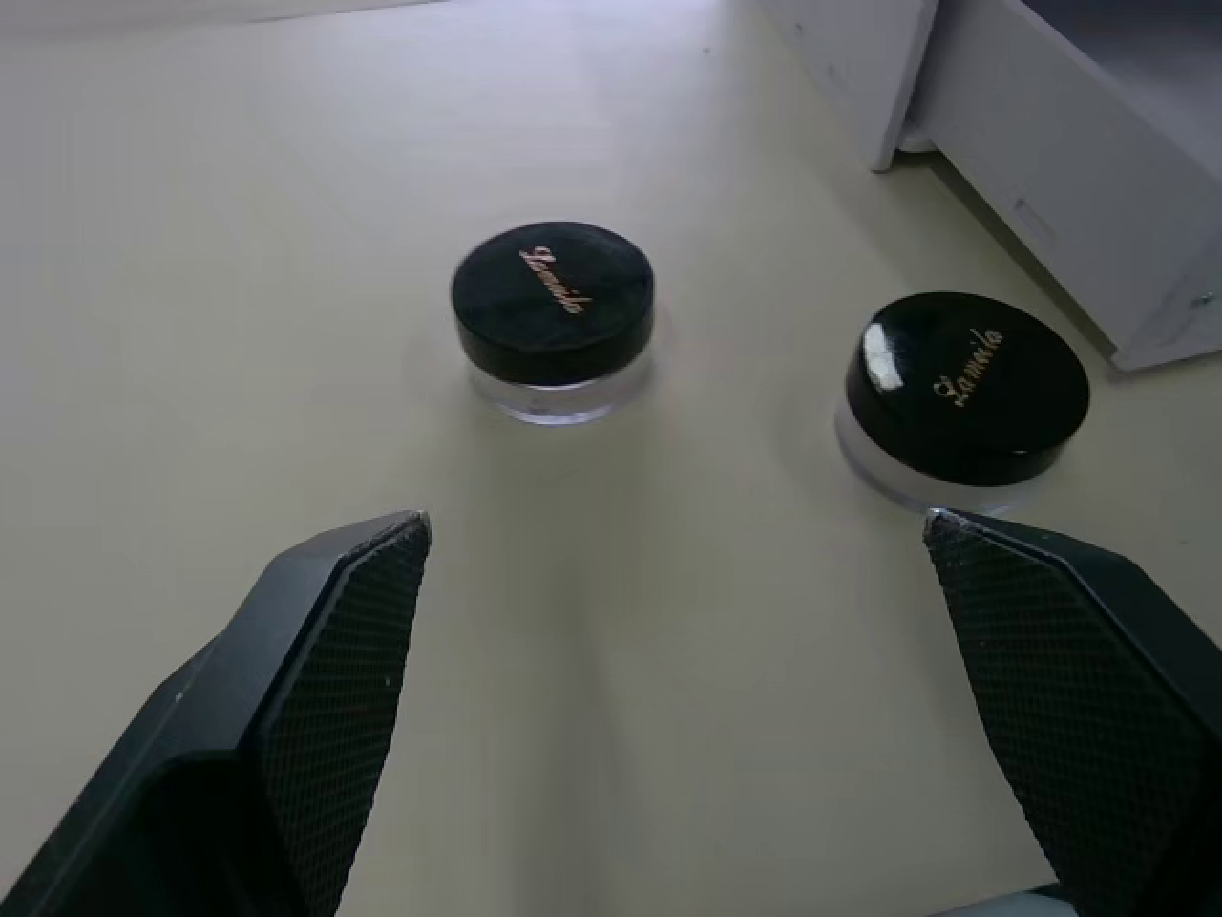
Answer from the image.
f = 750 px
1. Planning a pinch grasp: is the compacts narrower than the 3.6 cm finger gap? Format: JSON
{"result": false}
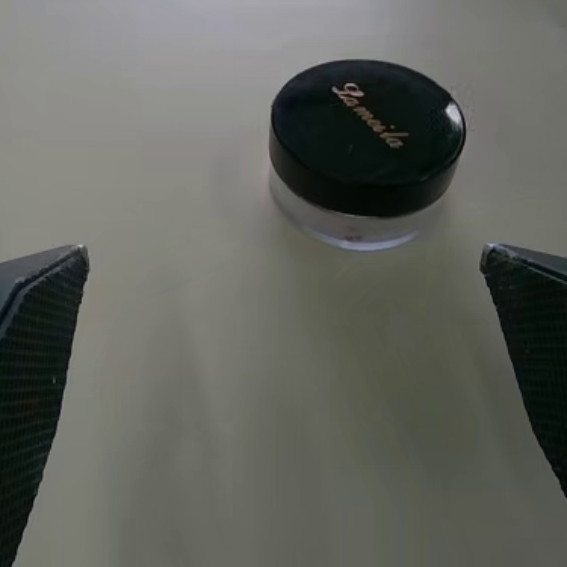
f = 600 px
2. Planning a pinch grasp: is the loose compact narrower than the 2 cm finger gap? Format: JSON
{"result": false}
